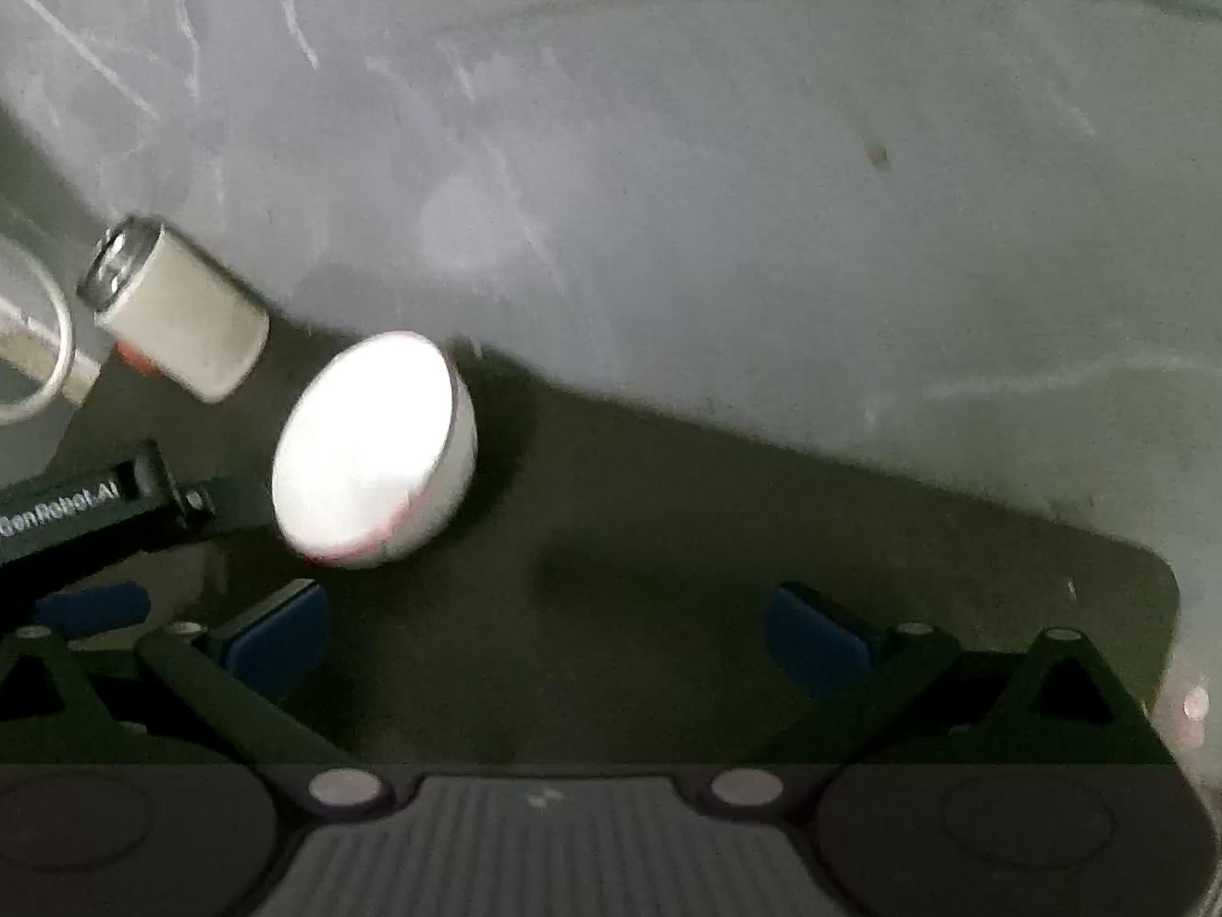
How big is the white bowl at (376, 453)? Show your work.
Real size ≈ 7.9 cm
Edge pixels: (324, 561), (432, 343)
Apparent size = √((432 − 324)² + (561 − 343)²) = 243 px
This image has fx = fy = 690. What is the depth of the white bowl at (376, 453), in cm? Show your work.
Distance = focal length × real size ÷ apparent size = 690 × 7.9 ÷ 243 = 22.4 cm
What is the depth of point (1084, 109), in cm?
6.1
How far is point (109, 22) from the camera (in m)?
0.15
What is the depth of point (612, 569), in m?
0.19
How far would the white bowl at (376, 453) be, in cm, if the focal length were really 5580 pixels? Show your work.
Distance = focal length × real size ÷ apparent size = 5580 × 7.9 ÷ 243 = 181.4 cm
